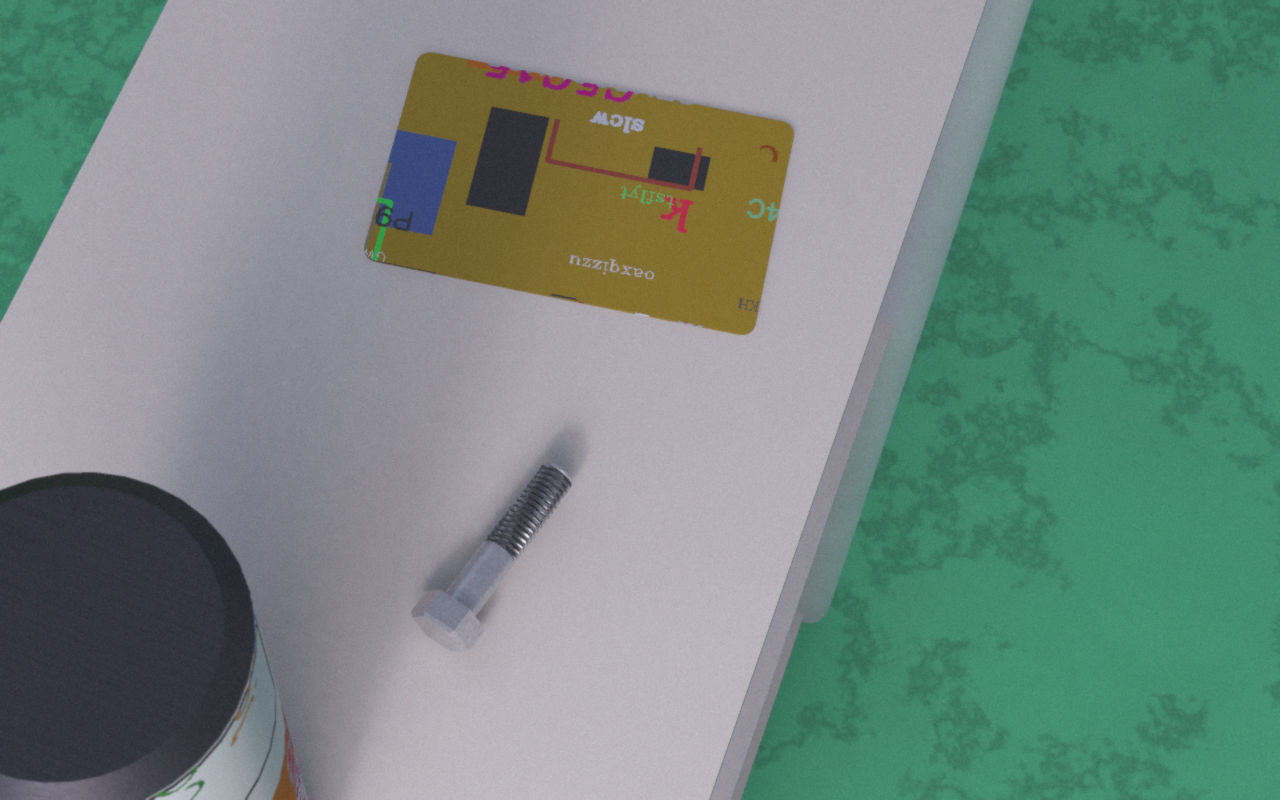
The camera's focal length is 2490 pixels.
is the bolt located at (490, 563) further away than 11 inches from cam
yes
Report the depth value at the surface at (243, 280).
20.9 inches
Let me know the depth of the card located at (582, 193).
21.4 inches
closer one? the surface at (751, 747) / the surface at (46, 732)
the surface at (46, 732)
closest to cam between the surface at (881, 467) and the surface at (888, 381)?
the surface at (888, 381)
Give the depth of the surface at (1172, 199) relative to the camera.
49.2 inches
how far is it the bolt located at (490, 563) to the card located at (582, 193)
3.6 inches
